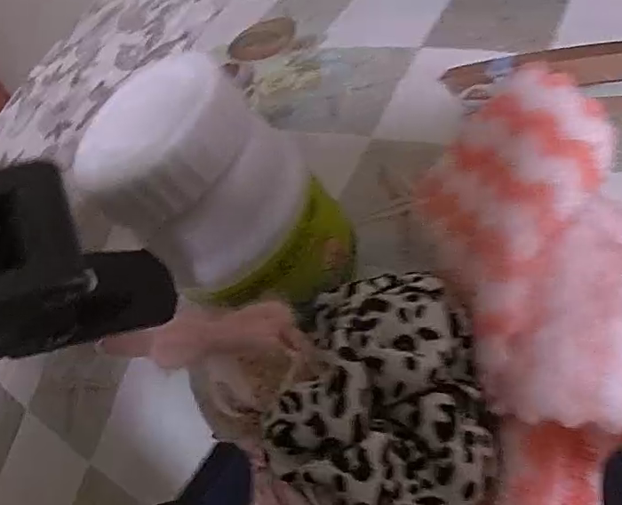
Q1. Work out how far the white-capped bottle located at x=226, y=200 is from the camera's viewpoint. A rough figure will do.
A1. It's 14 cm away.

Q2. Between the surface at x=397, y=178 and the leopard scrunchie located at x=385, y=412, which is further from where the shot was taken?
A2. The surface at x=397, y=178 sits farther back.

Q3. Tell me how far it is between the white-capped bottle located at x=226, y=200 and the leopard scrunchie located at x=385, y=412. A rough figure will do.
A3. Somewhere around 7 cm.

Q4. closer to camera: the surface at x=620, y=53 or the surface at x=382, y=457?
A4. The nearer one is the surface at x=382, y=457.

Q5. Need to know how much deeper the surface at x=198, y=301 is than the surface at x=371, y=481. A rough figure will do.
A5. The surface at x=198, y=301 is farther by 6 cm.

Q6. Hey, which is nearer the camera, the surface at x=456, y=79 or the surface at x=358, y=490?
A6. The surface at x=358, y=490, by the look of it.

